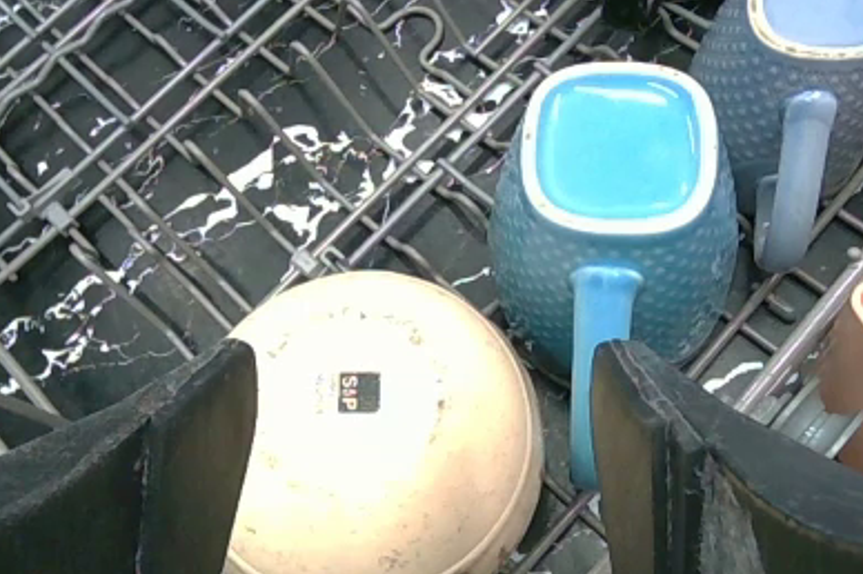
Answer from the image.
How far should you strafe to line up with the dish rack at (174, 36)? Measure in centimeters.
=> Left by 13.0 cm
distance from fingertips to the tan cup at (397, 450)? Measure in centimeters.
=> 7.0 cm
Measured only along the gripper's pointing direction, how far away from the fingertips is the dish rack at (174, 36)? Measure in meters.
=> 0.269 m
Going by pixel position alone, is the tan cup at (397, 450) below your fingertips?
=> Yes
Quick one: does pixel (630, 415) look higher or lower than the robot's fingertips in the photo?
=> Lower
